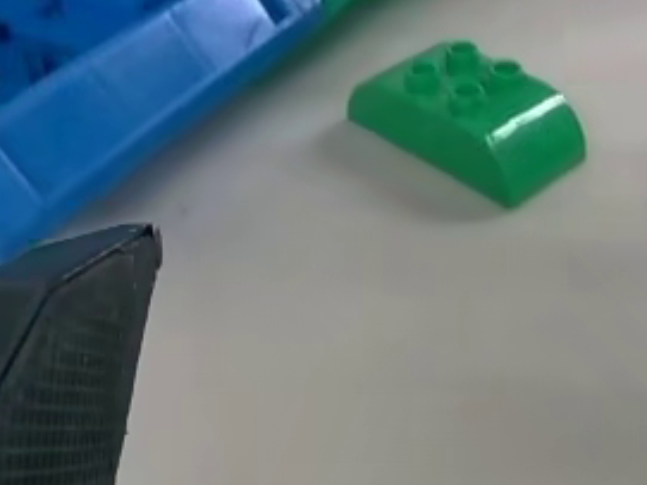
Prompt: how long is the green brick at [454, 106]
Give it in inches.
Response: 2.3 inches

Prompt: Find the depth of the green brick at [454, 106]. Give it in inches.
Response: 9.7 inches

